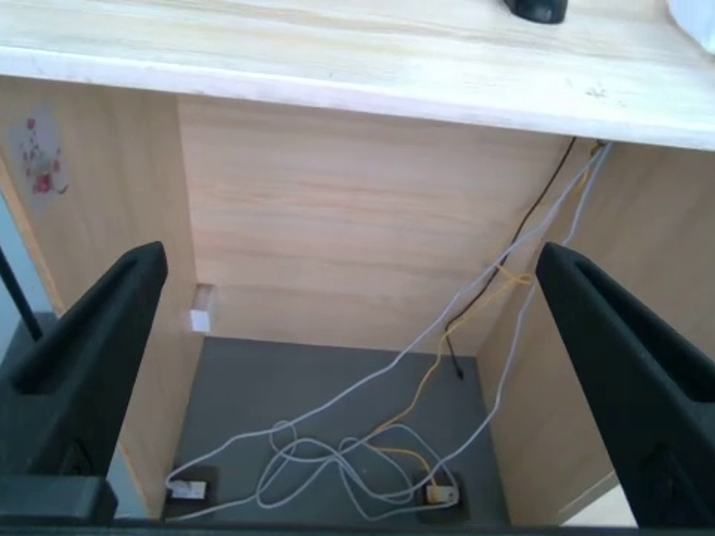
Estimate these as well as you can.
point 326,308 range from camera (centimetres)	124.8
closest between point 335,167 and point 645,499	point 645,499
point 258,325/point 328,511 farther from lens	point 258,325
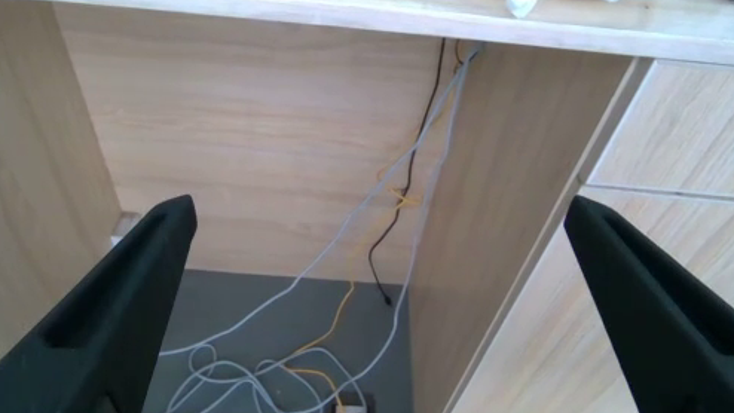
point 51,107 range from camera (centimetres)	90.4
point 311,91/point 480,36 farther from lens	point 311,91
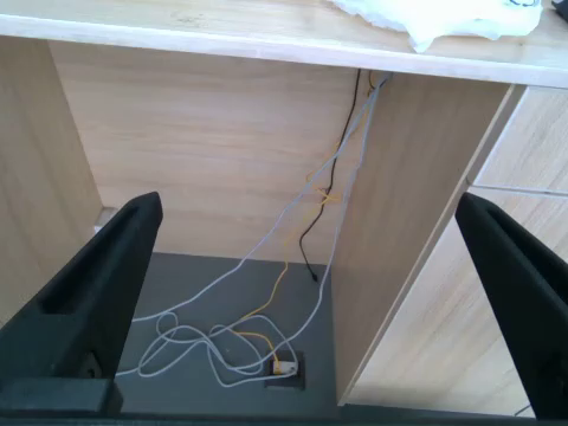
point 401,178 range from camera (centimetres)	73.0
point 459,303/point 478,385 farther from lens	point 478,385
